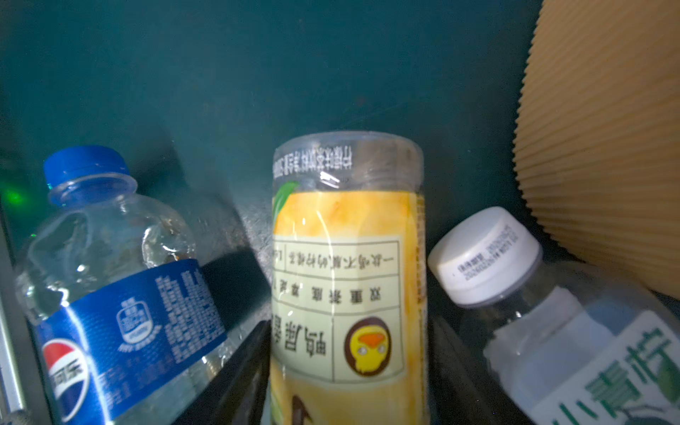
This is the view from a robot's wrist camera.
### Imagine looking back at the camera from the far side of the scene. Would the blue-capped Pepsi bottle at x=110, y=276 be on your right or left compared to the yellow label at x=346, y=258?
right

### Swinging the camera right or left would put the blue-capped Pepsi bottle at x=110, y=276 farther from the centre of view. Which is it?
right

